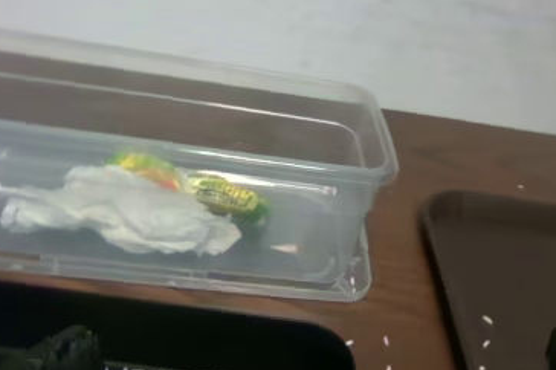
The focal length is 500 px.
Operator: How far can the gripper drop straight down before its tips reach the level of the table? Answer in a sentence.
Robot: I'd estimate 16.6 centimeters.
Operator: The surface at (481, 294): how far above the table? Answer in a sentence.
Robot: Its height is 0.0 centimeters.
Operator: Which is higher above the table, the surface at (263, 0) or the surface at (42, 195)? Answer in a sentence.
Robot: The surface at (263, 0) is higher.
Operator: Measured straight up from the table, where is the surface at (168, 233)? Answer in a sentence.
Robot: It's 3.4 centimeters up.
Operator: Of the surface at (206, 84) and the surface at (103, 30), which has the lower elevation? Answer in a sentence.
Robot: It's the surface at (103, 30).
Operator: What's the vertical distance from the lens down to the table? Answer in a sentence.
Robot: It's 24.4 centimeters up.
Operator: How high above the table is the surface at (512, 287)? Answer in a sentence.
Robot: It's 0.0 centimeters up.
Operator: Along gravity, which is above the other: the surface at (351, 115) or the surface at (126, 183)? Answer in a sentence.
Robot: It's the surface at (351, 115).
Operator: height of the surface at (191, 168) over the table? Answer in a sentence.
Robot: It's 8.1 centimeters up.
